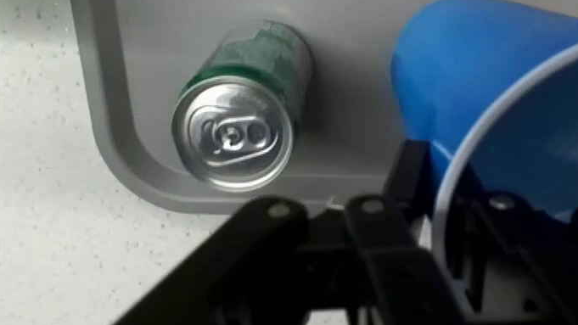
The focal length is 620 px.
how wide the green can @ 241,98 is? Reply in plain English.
I'd say 5.1cm.
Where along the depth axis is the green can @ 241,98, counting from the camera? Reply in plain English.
That's 26.1cm.
